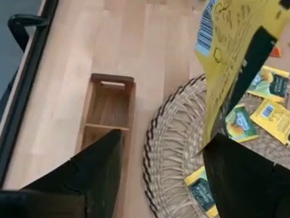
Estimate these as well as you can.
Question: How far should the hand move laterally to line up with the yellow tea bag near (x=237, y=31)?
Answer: Around 26 millimeters right.

